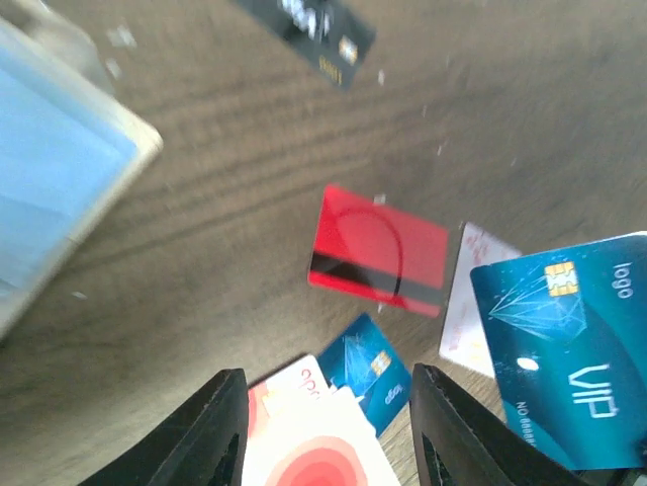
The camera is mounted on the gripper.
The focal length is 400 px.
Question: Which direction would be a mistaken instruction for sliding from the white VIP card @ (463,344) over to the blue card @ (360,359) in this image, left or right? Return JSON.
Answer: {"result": "right"}

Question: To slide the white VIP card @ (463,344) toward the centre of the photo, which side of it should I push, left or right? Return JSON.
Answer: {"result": "right"}

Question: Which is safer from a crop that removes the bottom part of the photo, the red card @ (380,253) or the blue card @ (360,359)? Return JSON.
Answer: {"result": "the red card"}

